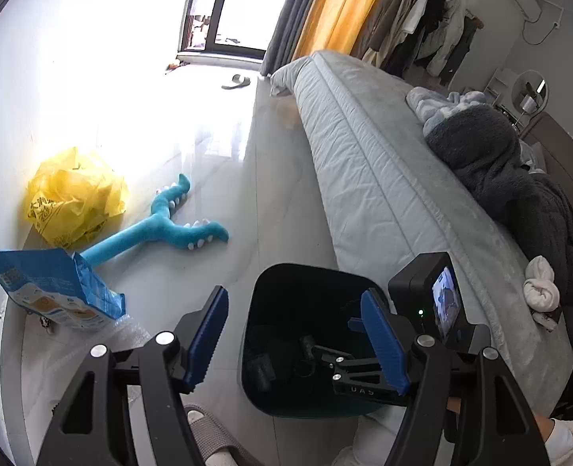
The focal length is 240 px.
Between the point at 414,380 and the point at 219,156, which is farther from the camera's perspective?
the point at 219,156

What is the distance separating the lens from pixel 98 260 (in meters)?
0.484

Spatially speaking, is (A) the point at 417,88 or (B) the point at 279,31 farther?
(B) the point at 279,31

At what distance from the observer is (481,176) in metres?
0.334

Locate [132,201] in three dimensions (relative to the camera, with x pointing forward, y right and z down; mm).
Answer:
(666, -497, -99)

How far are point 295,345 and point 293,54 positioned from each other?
1769 mm

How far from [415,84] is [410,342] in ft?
7.962

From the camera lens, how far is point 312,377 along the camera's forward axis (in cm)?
50.9

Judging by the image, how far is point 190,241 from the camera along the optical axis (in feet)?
2.036

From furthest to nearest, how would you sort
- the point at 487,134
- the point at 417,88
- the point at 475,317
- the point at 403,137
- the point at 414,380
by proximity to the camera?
the point at 417,88, the point at 403,137, the point at 487,134, the point at 475,317, the point at 414,380

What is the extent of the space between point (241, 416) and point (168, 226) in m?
0.513

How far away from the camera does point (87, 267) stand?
314 mm

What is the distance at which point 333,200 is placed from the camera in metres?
0.544

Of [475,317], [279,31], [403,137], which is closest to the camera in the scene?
[475,317]

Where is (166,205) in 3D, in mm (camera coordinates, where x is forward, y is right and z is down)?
(658, -357, -79)

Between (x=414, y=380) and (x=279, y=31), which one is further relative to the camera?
(x=279, y=31)

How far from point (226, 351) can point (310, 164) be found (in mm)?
798

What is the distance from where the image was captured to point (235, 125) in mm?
1057

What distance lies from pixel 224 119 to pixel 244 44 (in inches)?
48.28

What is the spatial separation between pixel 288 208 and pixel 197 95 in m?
0.934

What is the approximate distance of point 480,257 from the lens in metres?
0.255

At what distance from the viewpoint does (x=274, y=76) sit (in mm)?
1065

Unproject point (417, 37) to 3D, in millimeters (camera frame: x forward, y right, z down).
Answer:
(1130, 932, -1406)
